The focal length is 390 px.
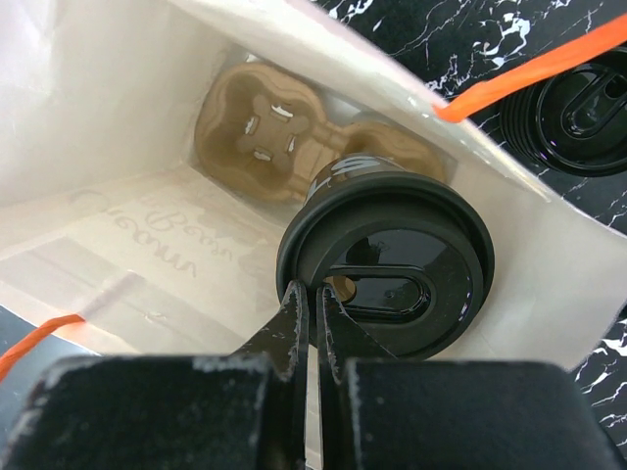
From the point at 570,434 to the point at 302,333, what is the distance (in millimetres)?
68

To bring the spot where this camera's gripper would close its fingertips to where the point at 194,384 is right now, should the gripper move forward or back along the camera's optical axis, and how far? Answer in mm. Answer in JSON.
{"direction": "back", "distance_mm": 117}

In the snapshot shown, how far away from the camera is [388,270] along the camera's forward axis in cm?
14.1

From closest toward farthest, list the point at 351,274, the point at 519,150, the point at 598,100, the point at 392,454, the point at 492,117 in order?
the point at 392,454 < the point at 351,274 < the point at 598,100 < the point at 519,150 < the point at 492,117

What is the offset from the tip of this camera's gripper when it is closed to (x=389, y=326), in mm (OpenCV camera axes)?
(30, 15, 3)

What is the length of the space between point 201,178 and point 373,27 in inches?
7.83

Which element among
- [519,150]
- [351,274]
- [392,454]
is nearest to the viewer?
[392,454]

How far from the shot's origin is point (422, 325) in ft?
0.50

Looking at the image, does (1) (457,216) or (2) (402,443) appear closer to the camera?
(2) (402,443)

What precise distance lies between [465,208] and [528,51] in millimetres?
261

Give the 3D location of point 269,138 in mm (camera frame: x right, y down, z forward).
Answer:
(-45, -96, 366)

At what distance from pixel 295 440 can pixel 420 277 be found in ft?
0.30

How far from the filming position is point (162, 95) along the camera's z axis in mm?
265

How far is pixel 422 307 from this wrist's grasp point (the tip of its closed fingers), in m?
0.04

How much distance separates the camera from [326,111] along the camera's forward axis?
0.35 m

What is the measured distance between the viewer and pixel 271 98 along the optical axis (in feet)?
1.16

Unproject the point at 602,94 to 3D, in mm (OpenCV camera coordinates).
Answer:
(198, -101, 263)

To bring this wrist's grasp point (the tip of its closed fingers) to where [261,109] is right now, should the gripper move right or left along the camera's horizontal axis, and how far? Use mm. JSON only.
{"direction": "left", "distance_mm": 51}

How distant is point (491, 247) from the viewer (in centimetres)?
14.8

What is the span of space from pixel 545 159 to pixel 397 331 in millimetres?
198

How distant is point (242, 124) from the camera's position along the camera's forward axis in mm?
358

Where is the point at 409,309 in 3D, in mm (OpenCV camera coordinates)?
(37, 28, 154)

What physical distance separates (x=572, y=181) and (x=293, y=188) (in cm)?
25.1

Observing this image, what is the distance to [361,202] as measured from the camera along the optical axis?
0.14 m

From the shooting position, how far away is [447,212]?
14.3 centimetres

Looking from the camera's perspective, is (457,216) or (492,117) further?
(492,117)

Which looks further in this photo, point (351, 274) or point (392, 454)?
point (351, 274)
